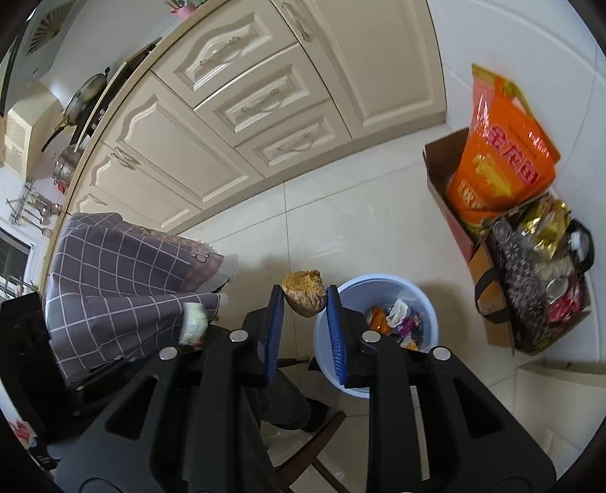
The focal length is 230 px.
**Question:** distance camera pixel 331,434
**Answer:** 44.2 centimeters

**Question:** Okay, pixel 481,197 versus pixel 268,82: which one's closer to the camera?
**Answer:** pixel 481,197

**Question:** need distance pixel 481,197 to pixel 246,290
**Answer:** 87.3 centimeters

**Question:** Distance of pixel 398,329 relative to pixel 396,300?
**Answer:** 8.1 centimeters

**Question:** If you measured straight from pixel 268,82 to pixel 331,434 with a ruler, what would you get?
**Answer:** 101.2 centimeters

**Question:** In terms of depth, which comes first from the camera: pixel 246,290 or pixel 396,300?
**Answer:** pixel 396,300

